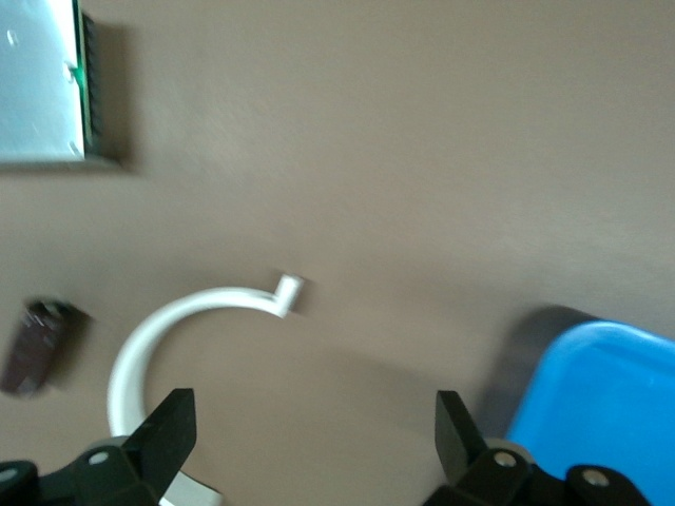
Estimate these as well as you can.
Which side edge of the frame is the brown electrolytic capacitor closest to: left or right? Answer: left
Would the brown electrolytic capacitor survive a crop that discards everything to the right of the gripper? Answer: yes
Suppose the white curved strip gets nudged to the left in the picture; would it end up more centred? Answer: no
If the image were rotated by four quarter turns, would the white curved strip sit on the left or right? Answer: left
